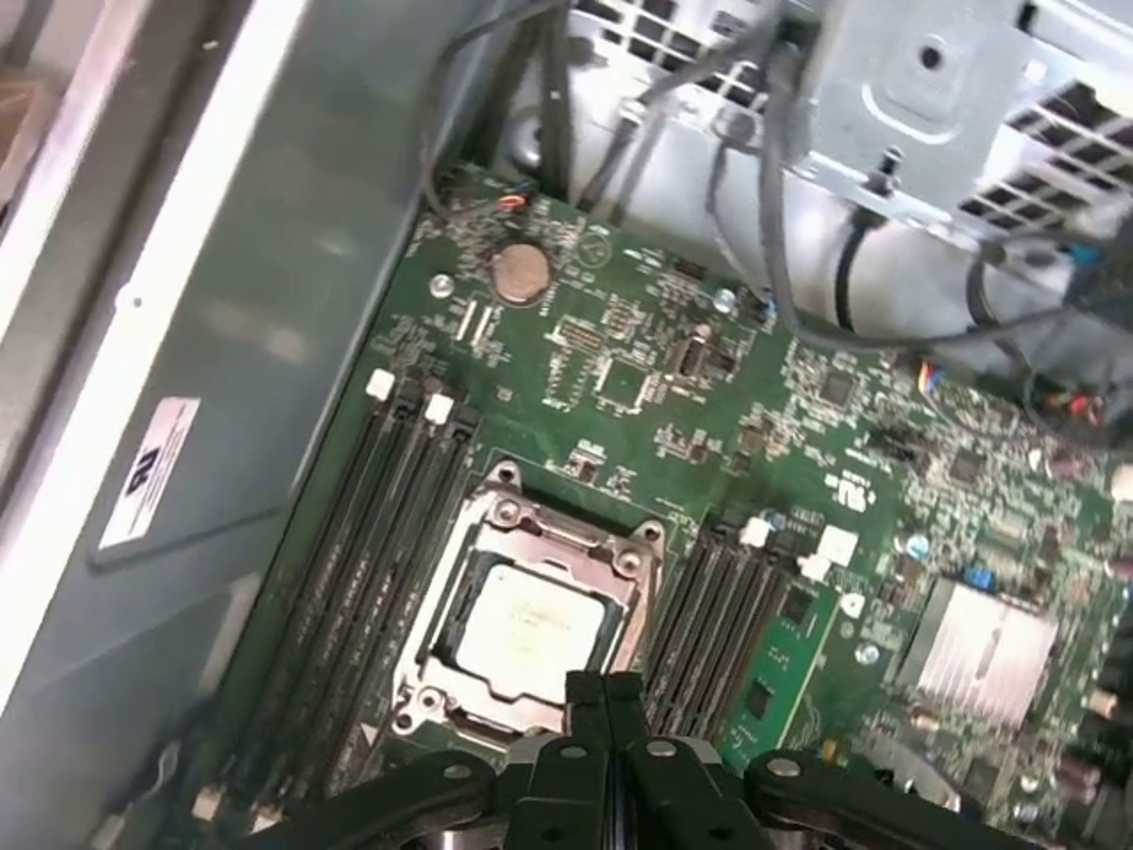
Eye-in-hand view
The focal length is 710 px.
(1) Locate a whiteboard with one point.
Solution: This photo doesn't show any whiteboard.
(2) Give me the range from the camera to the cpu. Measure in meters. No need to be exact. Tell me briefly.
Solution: Estimated at 0.24 meters.
